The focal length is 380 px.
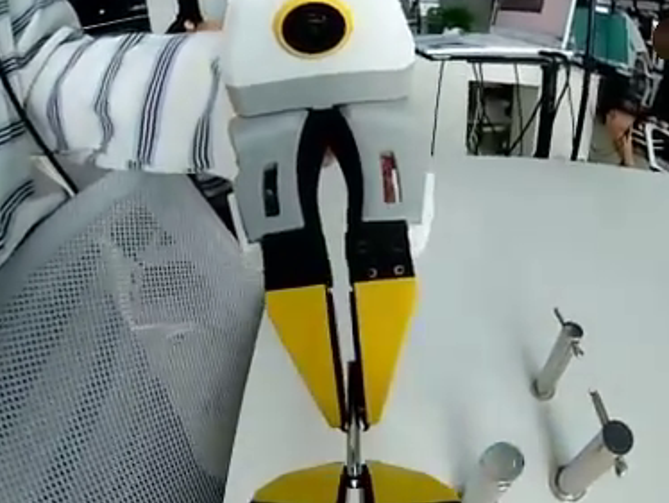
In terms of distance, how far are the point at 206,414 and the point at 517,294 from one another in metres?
0.271

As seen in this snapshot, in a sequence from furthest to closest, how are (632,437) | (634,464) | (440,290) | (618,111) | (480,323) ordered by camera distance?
(618,111) → (440,290) → (480,323) → (634,464) → (632,437)

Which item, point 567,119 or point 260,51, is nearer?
point 260,51

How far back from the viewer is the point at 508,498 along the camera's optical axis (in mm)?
163

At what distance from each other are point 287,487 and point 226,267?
254 mm

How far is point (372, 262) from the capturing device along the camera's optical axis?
12.4cm

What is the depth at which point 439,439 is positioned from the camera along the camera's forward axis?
0.663 ft

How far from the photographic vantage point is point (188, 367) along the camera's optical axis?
0.254m

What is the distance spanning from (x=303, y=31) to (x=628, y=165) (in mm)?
2065

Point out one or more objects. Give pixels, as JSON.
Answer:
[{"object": "grey mesh chair", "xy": [81, 451]}, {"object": "cotter pin", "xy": [351, 441]}]

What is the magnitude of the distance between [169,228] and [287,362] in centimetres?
13.9

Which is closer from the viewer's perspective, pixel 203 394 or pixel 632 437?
pixel 632 437

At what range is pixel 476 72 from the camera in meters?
1.614

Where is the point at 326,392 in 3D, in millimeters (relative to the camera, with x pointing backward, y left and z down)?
(-109, 2, 43)

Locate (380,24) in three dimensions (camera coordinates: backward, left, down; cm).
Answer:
(-11.7, -1.6, -8.1)

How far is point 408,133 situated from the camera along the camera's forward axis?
0.479 ft

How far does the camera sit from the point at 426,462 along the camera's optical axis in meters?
0.191

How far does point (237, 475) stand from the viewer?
0.193 metres
